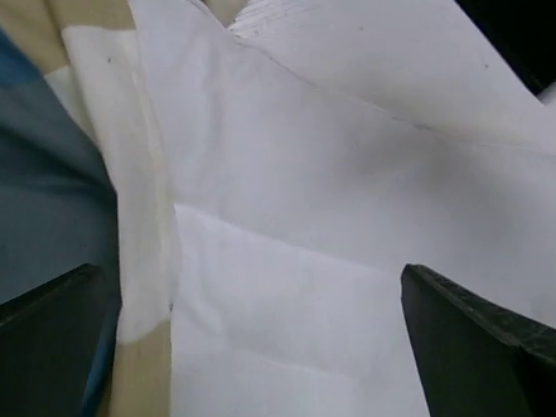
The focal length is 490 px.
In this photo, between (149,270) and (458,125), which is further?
(458,125)

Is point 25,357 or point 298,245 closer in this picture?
point 25,357

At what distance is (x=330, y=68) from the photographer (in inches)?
14.58

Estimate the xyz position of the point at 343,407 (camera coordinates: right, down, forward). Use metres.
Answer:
(0.053, 0.161, 0.388)

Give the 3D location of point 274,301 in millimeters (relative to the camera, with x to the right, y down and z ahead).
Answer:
(-2, 69, 358)

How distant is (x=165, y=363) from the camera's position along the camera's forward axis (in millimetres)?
304

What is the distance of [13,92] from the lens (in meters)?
0.275

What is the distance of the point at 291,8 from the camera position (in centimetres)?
35.7

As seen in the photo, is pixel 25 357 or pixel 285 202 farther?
pixel 285 202

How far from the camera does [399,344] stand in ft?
1.311

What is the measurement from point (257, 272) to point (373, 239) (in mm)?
99

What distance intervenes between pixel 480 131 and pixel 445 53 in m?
0.073

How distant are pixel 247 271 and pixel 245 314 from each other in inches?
1.23

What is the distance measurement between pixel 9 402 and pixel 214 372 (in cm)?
27.0

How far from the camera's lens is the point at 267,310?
0.357m

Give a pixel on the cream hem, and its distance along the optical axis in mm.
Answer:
(144, 290), 297 mm

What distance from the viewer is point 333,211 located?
37.3 cm

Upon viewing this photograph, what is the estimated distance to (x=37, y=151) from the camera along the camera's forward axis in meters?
0.283
